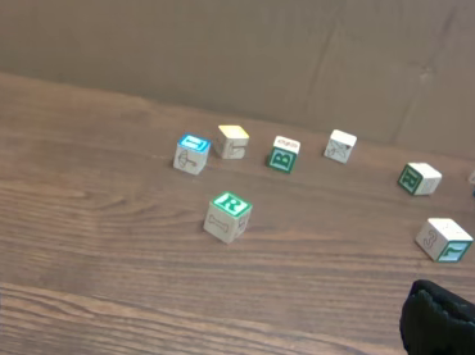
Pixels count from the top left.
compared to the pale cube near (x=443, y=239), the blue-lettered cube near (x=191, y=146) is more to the left in this shot.
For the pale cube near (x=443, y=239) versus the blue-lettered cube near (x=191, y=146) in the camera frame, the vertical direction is down.
